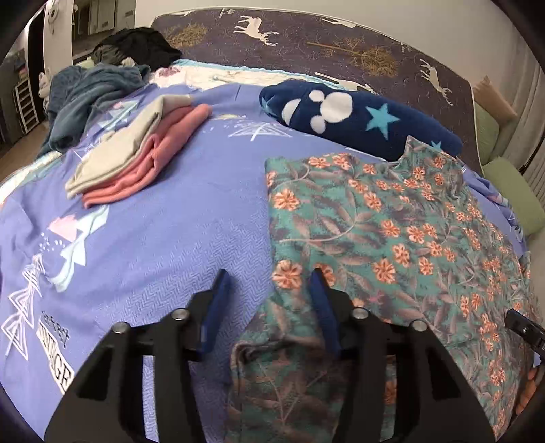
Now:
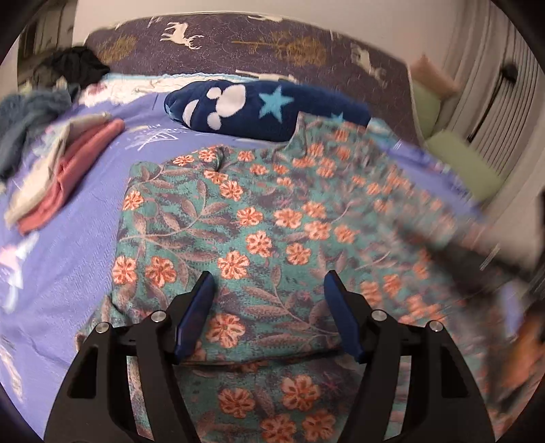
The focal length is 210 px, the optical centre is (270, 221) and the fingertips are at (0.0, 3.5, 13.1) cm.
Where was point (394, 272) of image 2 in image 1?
[477, 291]
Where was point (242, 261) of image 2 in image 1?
[391, 269]
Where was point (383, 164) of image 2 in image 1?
[464, 194]
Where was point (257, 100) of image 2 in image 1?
[364, 112]
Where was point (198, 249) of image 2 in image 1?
[356, 254]
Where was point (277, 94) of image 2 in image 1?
[384, 111]
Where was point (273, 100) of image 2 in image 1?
[380, 116]
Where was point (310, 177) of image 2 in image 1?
[420, 199]
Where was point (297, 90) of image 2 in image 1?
[400, 110]
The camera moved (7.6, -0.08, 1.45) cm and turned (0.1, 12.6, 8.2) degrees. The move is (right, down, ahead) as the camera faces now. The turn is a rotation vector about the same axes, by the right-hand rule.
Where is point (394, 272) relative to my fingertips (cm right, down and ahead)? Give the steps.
Same point in image 1: (477, 291)
Lens distortion: too large to triangulate
Depth by eye ≈ 14.0 cm
Right of the camera ≈ 9.8 cm
Down from the camera ≈ 4.0 cm
Offset = (right, down, depth) - fingertips = (9.8, 4.0, 14.0) - (0.0, 3.5, 13.1) = (9.8, 0.5, 0.9) cm
Between the fingers? no
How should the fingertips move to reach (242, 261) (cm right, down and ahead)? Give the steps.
Same point in image 1: (391, 269)
Lens distortion: too large to triangulate
Depth by eye ≈ 12.2 cm
Right of the camera = (x - centre x) × depth / focal length = (242 - 270) × 12.2 / 210 = -1.6 cm
Down from the camera = (y - centre y) × depth / focal length = (261 - 221) × 12.2 / 210 = 2.3 cm
Offset = (right, down, depth) - fingertips = (-1.6, 2.3, 12.2) - (0.0, 3.5, 13.1) = (-1.6, -1.2, -0.9) cm
Between the fingers? maybe
